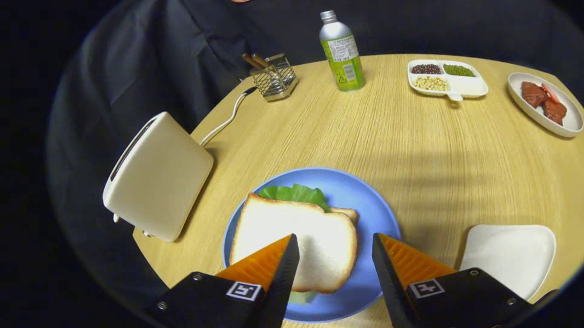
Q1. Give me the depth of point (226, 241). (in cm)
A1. 23.0 cm.

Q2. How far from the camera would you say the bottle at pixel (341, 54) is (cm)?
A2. 29.9 cm.

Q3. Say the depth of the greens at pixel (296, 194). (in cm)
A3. 22.7 cm.

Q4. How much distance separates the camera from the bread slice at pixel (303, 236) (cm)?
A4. 16.6 cm.

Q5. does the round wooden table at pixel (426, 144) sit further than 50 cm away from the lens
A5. No.

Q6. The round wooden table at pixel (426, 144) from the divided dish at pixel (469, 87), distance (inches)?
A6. 6.9 in.

